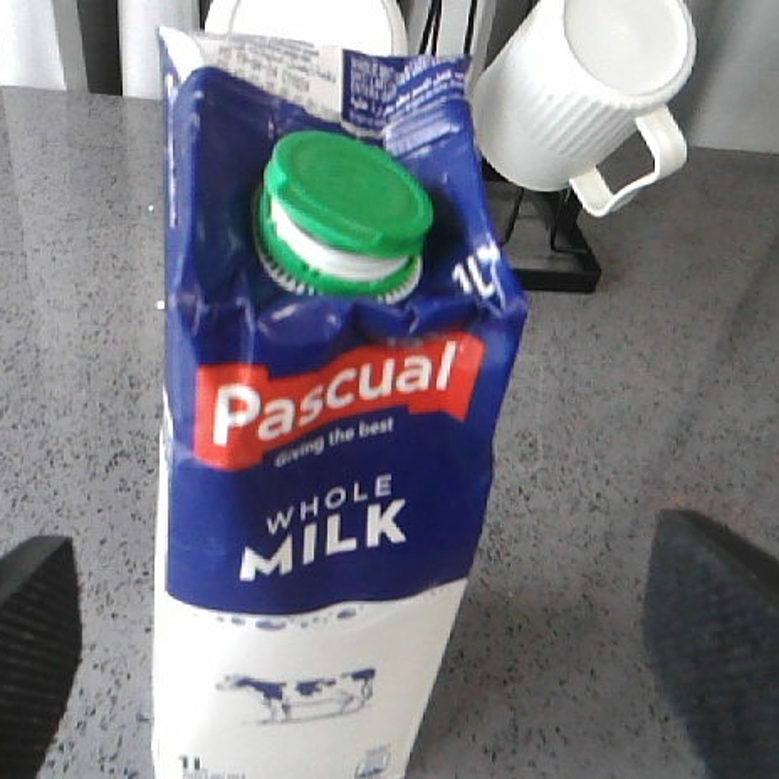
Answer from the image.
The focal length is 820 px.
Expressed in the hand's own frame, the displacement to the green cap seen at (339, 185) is 0.6 cm left, 5.2 cm up and 4.6 cm forward.
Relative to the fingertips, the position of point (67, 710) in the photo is lower.
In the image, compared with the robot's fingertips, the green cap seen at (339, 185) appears higher.
